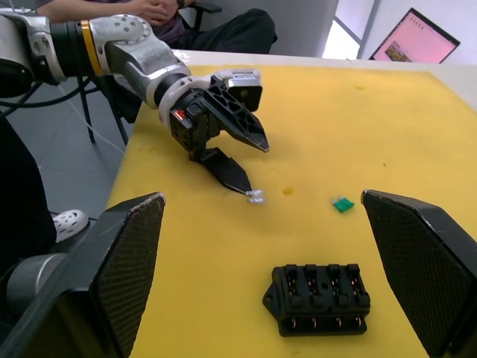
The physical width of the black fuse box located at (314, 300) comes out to 4.7 cm.
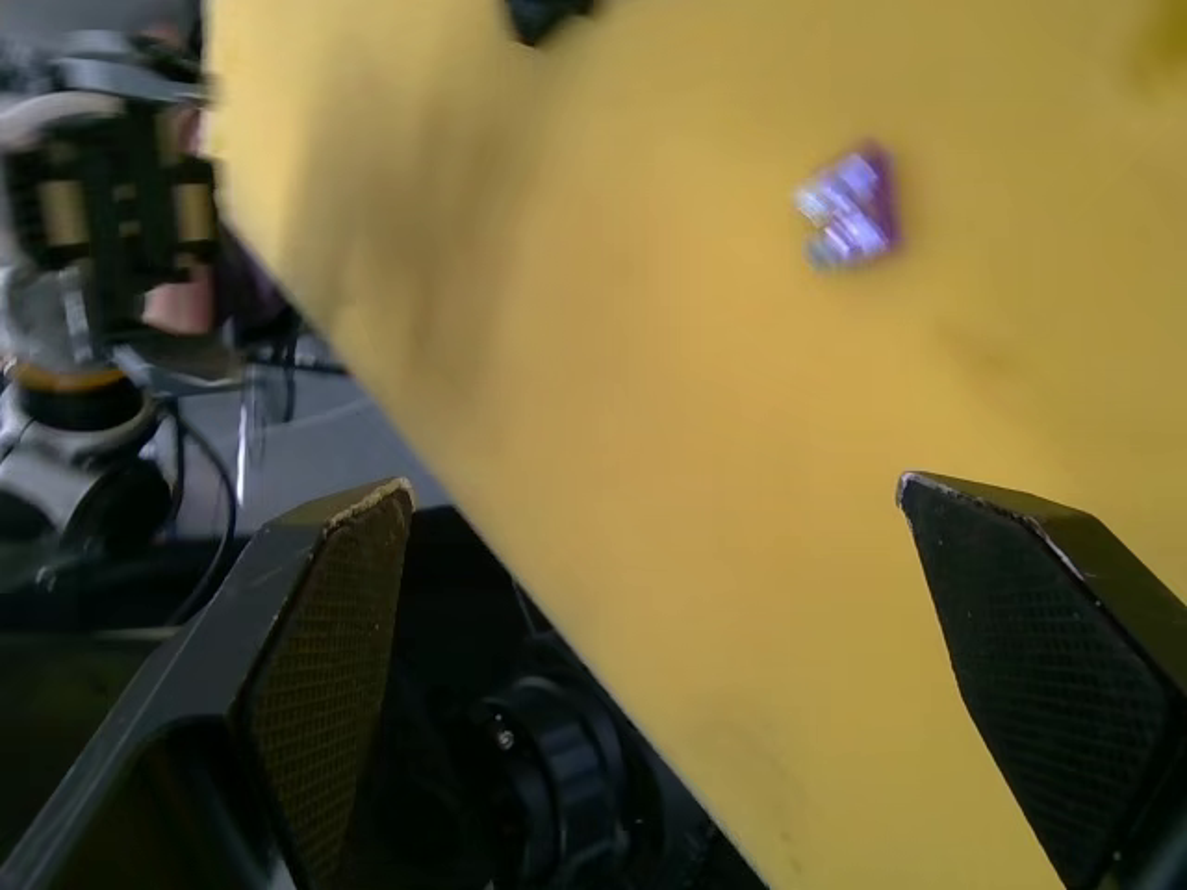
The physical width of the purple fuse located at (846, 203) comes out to 1.6 cm.
